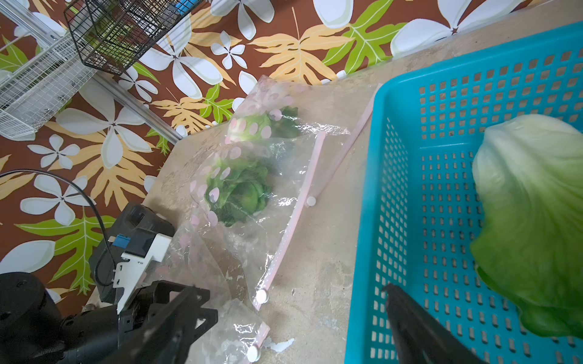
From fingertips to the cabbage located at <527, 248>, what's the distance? 18.9 cm
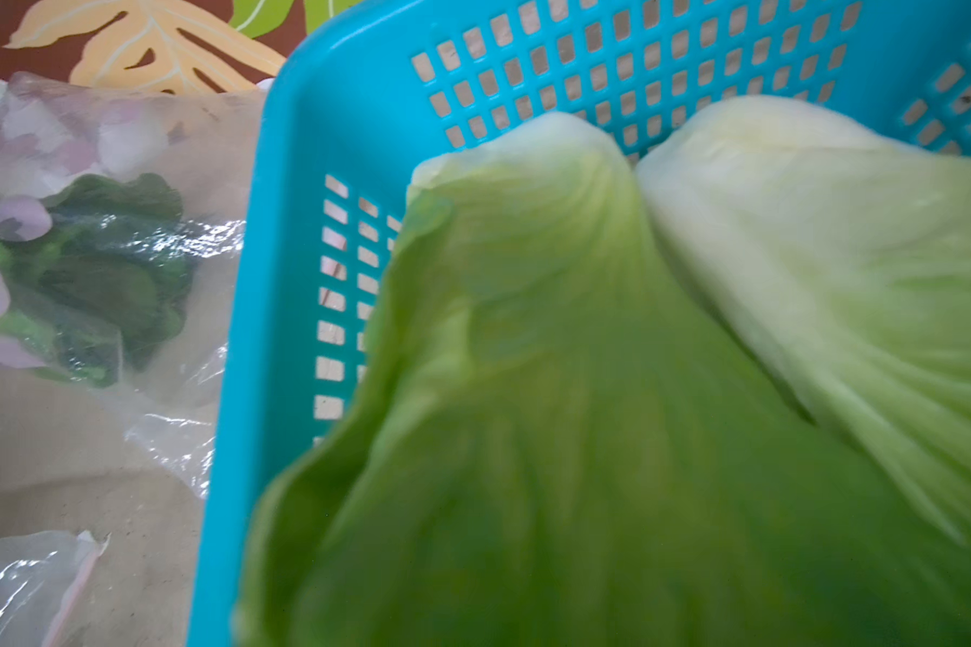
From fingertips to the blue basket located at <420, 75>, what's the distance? 15.5 cm
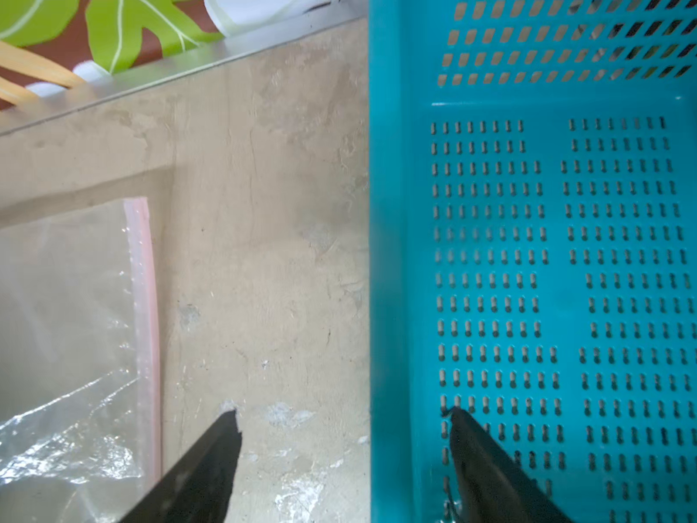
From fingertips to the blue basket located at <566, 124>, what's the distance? 24.5 cm
